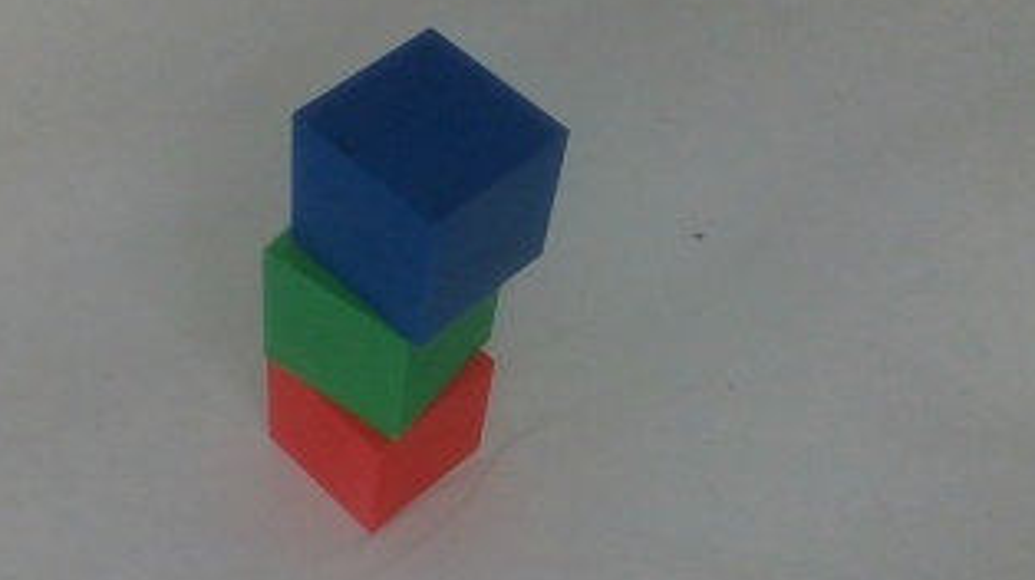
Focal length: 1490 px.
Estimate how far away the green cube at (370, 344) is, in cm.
43.8
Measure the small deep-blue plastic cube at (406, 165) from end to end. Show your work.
Actual size ≈ 7.3 cm
Endpoints: (326, 96), (523, 266)
Size in the image = √((523 - 326)² + (266 - 96)²) = 260 px
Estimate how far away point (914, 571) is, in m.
0.49
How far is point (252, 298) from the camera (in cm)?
54.3
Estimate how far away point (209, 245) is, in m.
0.56
